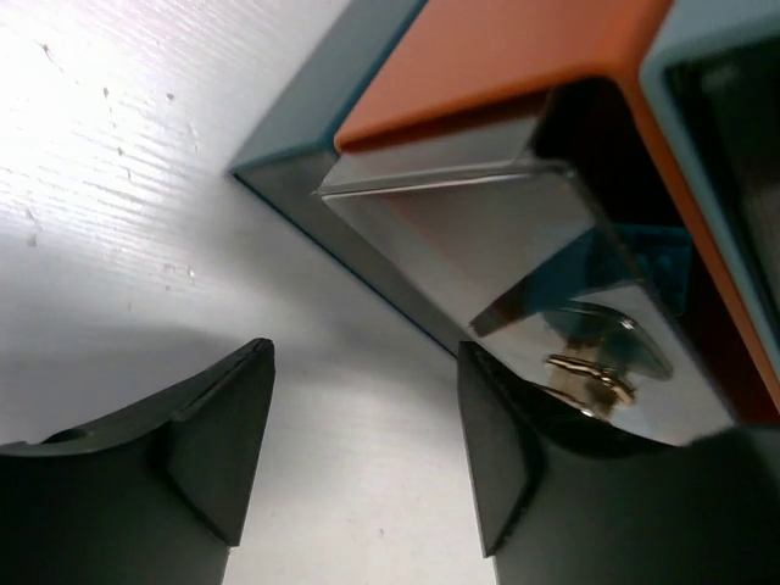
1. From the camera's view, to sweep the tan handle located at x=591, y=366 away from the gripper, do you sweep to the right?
yes
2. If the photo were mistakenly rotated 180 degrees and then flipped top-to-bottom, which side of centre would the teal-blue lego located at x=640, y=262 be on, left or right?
left
